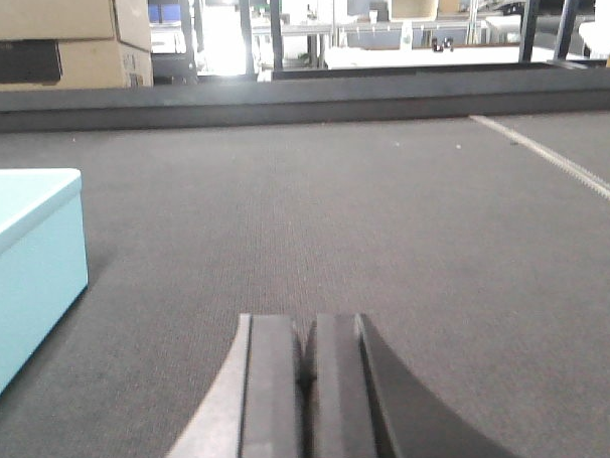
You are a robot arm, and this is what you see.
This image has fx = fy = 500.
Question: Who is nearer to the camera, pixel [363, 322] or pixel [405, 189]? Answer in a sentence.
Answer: The nearer one is pixel [363, 322].

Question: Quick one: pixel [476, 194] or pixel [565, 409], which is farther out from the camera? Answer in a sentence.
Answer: I'd go with pixel [476, 194].

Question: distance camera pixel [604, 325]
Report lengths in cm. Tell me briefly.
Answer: About 35.0 cm.

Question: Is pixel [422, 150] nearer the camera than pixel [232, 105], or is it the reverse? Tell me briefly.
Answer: Pixel [422, 150], it seems.

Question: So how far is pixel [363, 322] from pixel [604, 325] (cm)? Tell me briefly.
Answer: Around 31.1 cm.

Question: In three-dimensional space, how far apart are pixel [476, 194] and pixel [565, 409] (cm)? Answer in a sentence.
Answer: It's about 34.1 cm.

